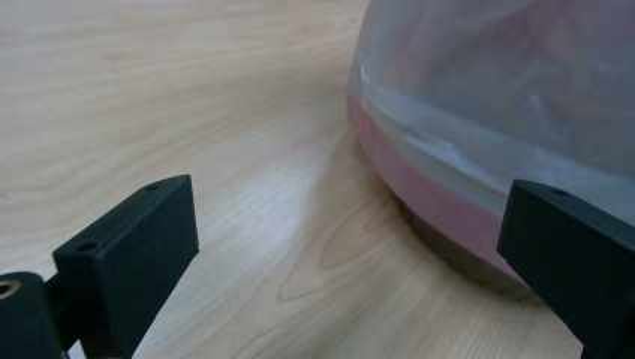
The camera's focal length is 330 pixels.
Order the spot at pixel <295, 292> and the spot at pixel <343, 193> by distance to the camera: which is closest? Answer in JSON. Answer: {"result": "spot at pixel <295, 292>"}
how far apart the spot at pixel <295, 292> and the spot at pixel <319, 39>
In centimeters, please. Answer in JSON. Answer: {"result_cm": 29.1}
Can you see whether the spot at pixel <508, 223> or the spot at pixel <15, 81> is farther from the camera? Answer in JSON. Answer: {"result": "spot at pixel <15, 81>"}
